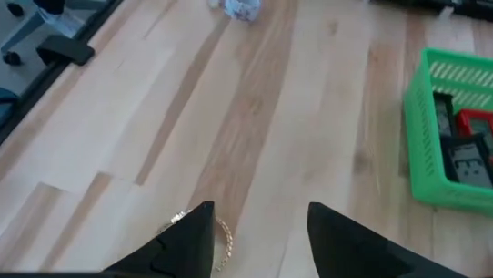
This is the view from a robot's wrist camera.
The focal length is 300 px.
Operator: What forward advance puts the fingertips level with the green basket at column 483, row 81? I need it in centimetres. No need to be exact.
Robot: 21
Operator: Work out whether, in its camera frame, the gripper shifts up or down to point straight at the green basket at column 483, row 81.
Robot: up
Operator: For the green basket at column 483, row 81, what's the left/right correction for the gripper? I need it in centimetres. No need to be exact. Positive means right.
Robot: 24
